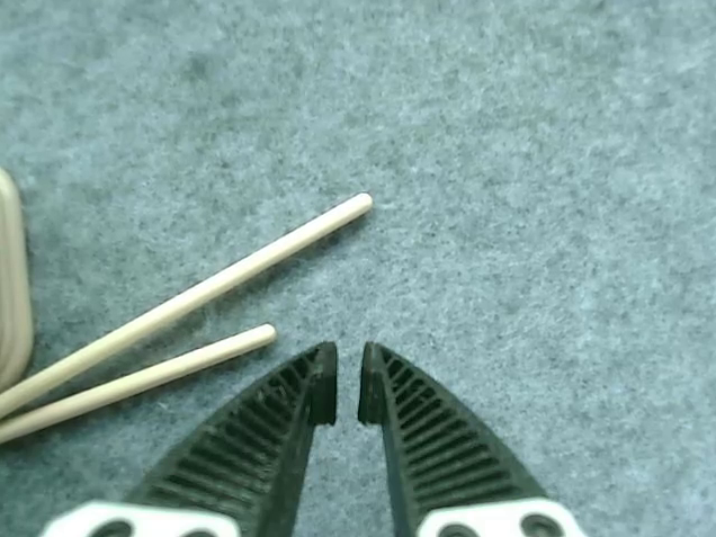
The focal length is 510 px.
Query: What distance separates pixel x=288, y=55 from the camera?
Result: about 23.2 cm
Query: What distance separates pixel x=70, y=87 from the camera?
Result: about 22.7 cm
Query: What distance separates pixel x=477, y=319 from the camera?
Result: about 22.1 cm
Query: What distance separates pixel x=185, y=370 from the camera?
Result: about 20.0 cm
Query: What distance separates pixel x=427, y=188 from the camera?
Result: about 22.8 cm
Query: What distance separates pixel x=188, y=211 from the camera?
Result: about 22.2 cm
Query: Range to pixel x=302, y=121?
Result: about 22.9 cm
